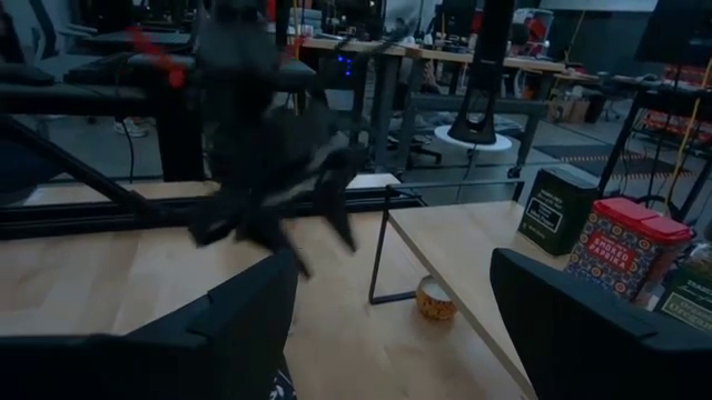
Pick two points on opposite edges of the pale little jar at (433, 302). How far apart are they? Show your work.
Real size ≈ 5.8 cm
Endpoints: (418, 285), (447, 319)
Apparent size = sqrt((447 - 418)^2 + (319 - 285)^2) = 45 px
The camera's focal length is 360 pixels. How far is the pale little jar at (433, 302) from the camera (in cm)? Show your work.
Depth = focal length * real size / apparent size = 360 * 5.8 / 45 = 46.4 cm
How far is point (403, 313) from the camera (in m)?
0.49
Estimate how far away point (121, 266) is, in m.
0.52
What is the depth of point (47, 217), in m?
0.58
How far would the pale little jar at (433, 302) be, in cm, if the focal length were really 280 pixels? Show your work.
Depth = focal length * real size / apparent size = 280 * 5.8 / 45 = 36.1 cm
